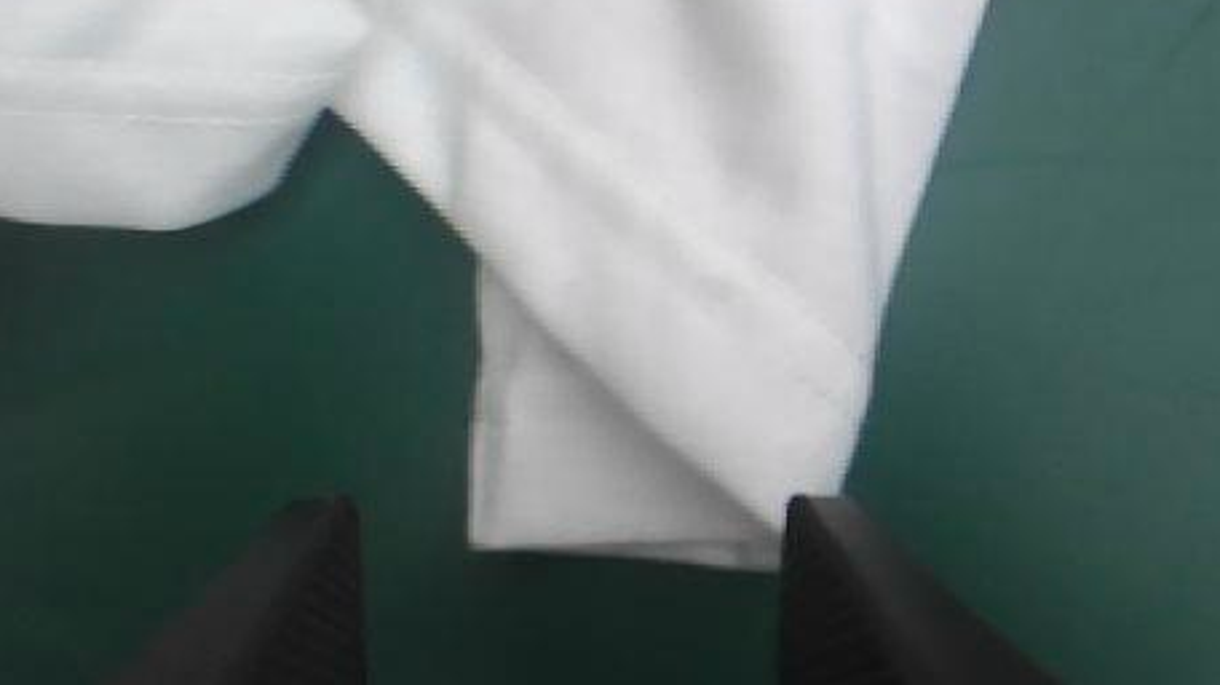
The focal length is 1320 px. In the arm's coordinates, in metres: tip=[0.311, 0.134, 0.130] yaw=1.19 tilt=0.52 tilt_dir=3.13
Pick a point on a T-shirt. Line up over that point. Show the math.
T-shirt: at (605, 442)
Where the gripper would land: (625, 546)
Offset right in the picture ≈ -0.003 m
Offset up in the picture ≈ 0.013 m
Picture right, in the arm's axes = (cos(yaw), sin(yaw)) = (cos(1.19), sin(1.19)) = (0.372, 0.928)
Picture up, in the arm's axes = (-sin(yaw), cos(yaw)) = (-0.928, 0.372)
Move = offset right * picture right + offset up * picture up = -0.003 * (0.372, 0.928) + 0.013 * (-0.928, 0.372) = (-0.013, 0.002) m
New position = tip + move = (0.311, 0.134) + (-0.013, 0.002) = (0.298, 0.136) m
Length of the move = sqrt((-0.013)^2 + 0.002^2) = 0.013 m
Lined up already (within 0.02 m)? 0.013 < 0.02, so yes
